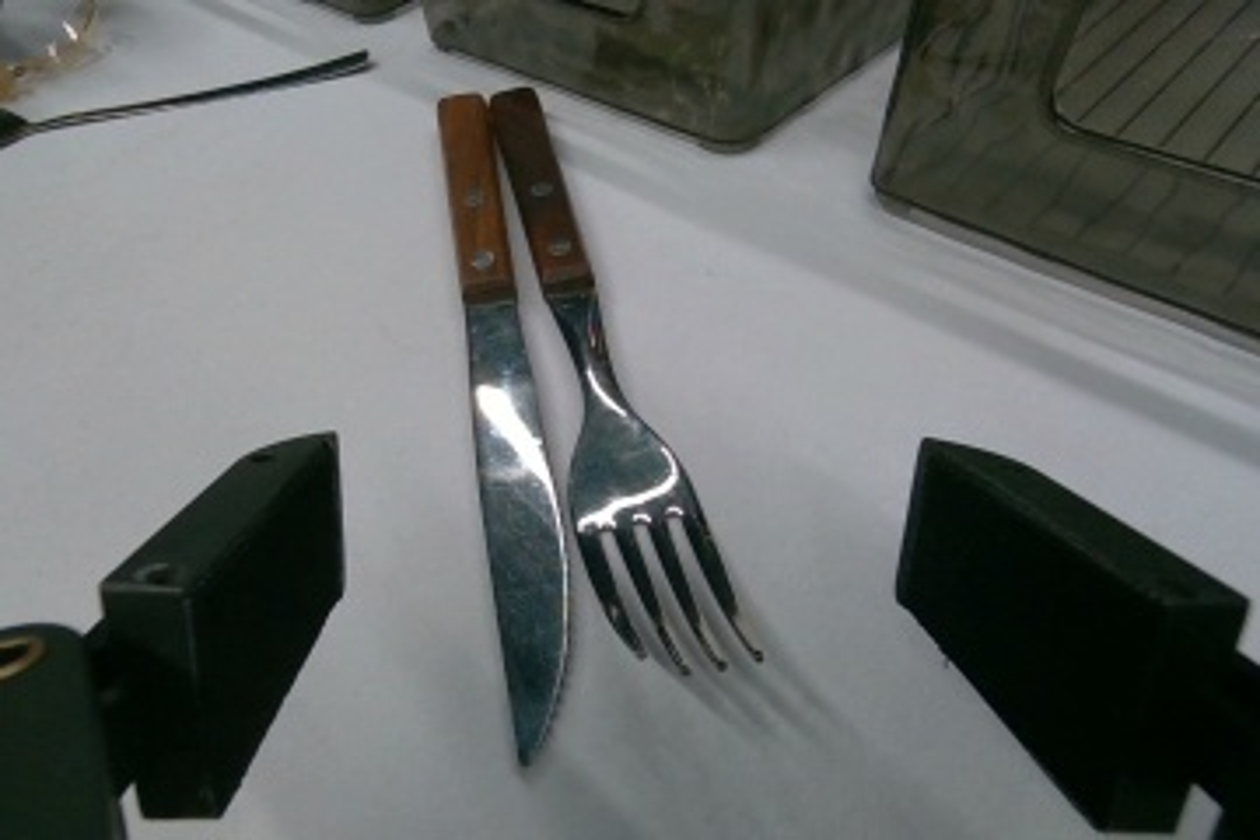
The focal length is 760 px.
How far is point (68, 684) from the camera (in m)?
0.056
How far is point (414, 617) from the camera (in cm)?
13.5
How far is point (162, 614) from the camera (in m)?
0.062
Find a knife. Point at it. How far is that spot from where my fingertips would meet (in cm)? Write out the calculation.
Where the fingertips would meet: at (605, 464), depth ≈ 11.2 cm
Knife: at (516, 474), depth ≈ 15.2 cm
Ahead = object depth − fingertip depth = 15.2 − 11.2 = 4.0 cm
Right of the fingertips ≈ -1.5 cm
Down from the fingertips ≈ 0.4 cm
Total distance = √(ahead² + right² + down²) = √(4.0² + (-1.5)² + 0.4²) = 4.3 cm
